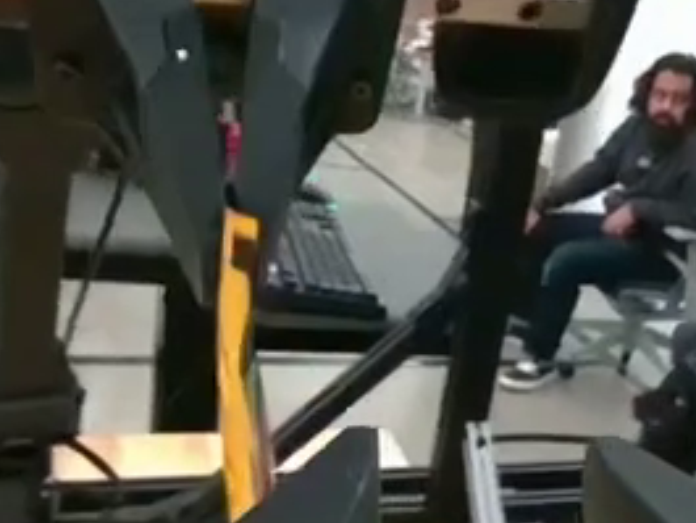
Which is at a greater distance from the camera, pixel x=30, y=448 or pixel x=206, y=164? pixel x=30, y=448
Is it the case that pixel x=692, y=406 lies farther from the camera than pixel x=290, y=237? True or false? False.
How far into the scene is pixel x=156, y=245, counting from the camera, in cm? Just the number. 97.2
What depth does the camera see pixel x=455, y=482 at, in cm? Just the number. 73.2
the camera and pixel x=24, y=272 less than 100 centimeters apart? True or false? True.
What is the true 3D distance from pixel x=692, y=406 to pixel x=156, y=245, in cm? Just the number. 59.2
